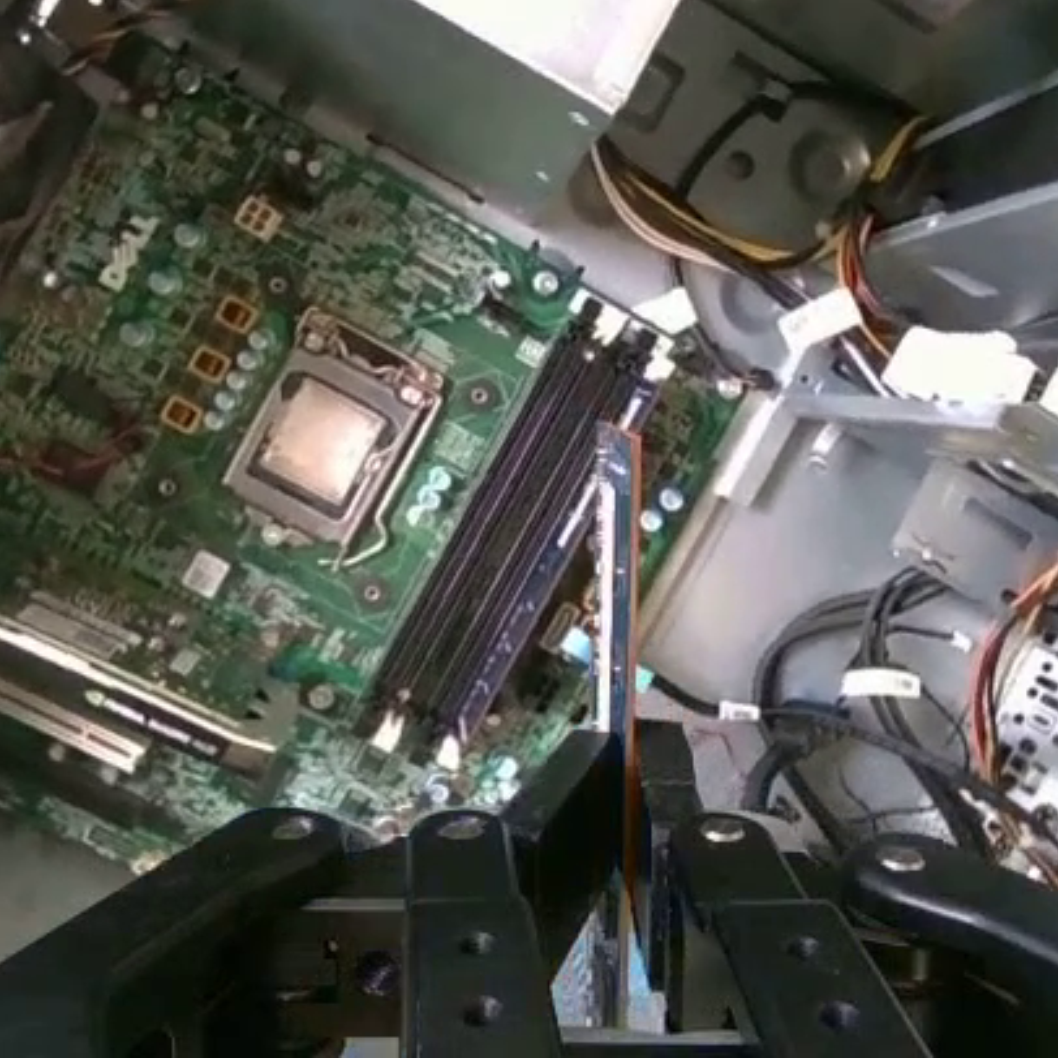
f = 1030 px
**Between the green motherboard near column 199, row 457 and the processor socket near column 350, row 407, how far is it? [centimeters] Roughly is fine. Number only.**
5

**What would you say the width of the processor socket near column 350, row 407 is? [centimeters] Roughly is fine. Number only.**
5

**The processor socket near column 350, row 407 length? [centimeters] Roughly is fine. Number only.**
7

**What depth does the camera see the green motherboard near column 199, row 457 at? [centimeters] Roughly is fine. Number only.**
34

